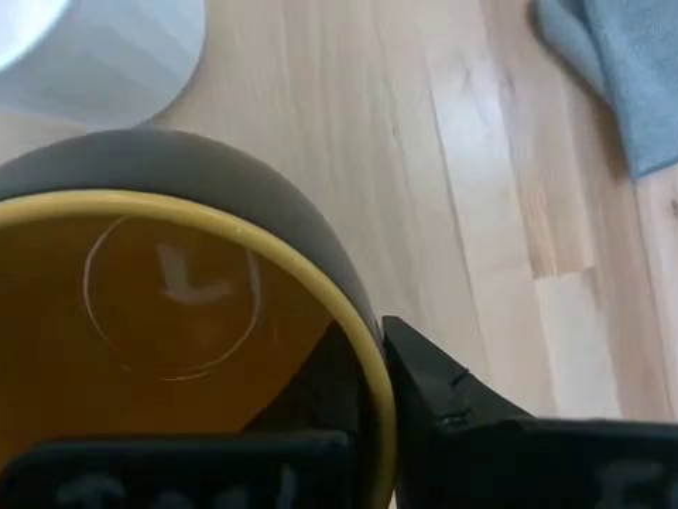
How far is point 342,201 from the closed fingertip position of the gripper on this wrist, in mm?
88

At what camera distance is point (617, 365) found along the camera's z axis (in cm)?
34.1

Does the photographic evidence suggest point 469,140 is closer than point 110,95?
No

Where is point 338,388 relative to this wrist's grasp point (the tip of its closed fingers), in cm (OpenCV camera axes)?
(-0.4, 0.2, -3.8)

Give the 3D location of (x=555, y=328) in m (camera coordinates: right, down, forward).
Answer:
(0.156, 0.054, 0.340)

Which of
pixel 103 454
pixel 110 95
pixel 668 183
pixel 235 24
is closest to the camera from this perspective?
pixel 103 454

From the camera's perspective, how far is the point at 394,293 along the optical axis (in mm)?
192

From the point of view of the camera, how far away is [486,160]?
1.077 feet

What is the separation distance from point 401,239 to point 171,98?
10.8cm

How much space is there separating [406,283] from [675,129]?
24.1cm

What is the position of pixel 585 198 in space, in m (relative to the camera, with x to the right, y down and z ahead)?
(0.172, -0.039, 0.329)

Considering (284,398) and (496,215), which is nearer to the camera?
(284,398)

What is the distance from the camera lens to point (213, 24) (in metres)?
0.180

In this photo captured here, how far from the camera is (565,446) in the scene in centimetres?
3.7

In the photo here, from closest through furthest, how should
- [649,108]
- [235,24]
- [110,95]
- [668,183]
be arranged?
[110,95]
[235,24]
[649,108]
[668,183]

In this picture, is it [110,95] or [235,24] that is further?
[235,24]

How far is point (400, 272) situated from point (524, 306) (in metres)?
0.186

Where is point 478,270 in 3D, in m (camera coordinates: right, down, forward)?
(0.100, 0.012, 0.337)

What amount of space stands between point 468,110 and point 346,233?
0.607ft

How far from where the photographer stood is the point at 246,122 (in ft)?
0.605

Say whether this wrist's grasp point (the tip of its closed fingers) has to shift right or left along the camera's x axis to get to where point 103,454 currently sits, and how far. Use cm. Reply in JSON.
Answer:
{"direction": "left", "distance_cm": 2.2}

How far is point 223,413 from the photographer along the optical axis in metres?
0.137

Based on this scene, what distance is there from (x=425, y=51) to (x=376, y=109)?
0.166m

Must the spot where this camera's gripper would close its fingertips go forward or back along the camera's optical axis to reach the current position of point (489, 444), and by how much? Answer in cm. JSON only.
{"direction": "back", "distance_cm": 5.9}

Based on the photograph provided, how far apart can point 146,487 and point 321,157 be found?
0.161 meters

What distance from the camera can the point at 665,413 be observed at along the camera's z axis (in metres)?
0.344

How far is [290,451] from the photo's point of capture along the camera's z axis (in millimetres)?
35
